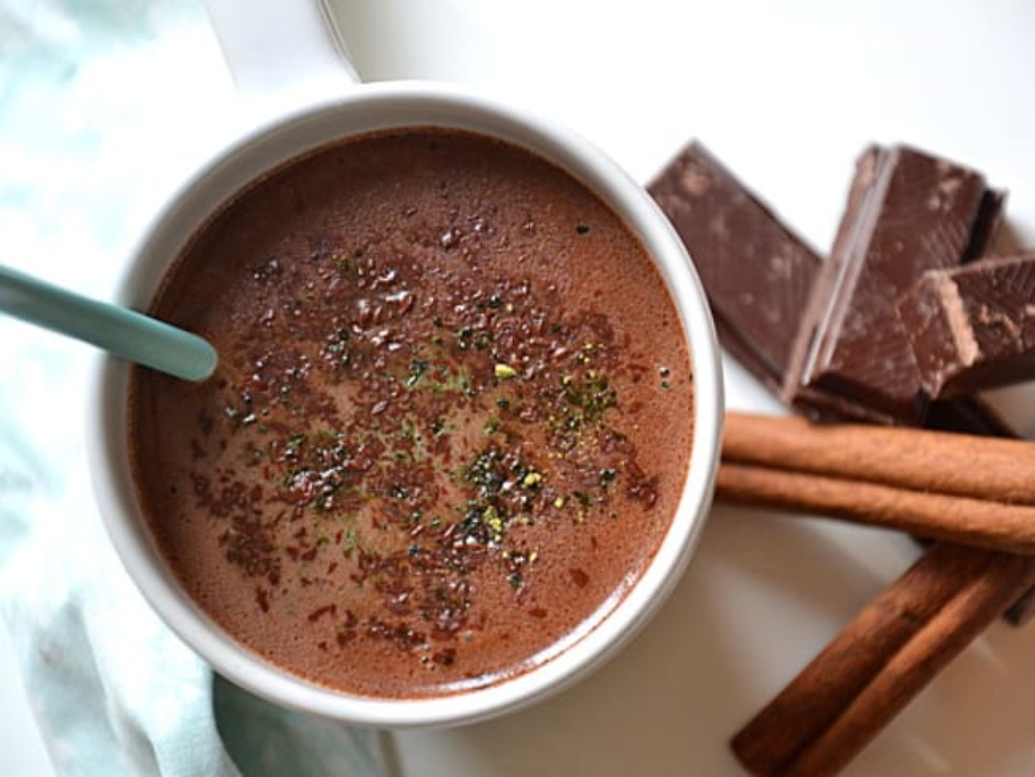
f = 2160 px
The overall length of the chocolate chunk near (876, 274) works out to four centimetres.
distance from the hot chocolate near (416, 416) to the white bowl near (279, 150) is roughly five centimetres
For the white bowl near (279, 150), the width is nine centimetres.
The real-world width of the hot chocolate near (416, 416) is close to eight centimetres.
The distance between the lens and the chocolate chunk near (876, 274) is thirty-five centimetres.
